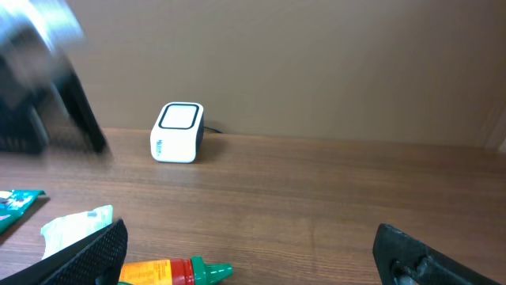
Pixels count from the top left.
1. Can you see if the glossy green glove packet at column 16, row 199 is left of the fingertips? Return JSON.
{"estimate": true}
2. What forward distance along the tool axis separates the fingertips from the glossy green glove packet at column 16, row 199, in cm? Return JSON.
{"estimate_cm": 22.7}
